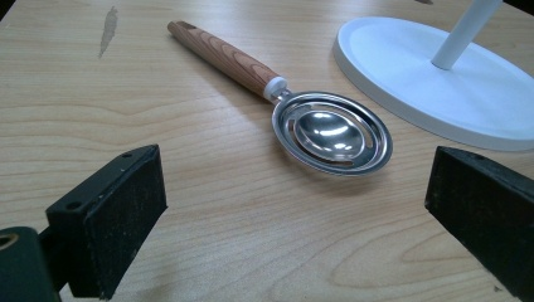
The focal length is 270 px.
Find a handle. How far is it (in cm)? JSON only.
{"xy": [242, 67], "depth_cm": 18.7}
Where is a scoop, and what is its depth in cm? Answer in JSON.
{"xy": [330, 131], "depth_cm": 16.6}
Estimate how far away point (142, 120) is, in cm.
16.1
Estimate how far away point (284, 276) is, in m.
0.11
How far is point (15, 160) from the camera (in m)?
0.13
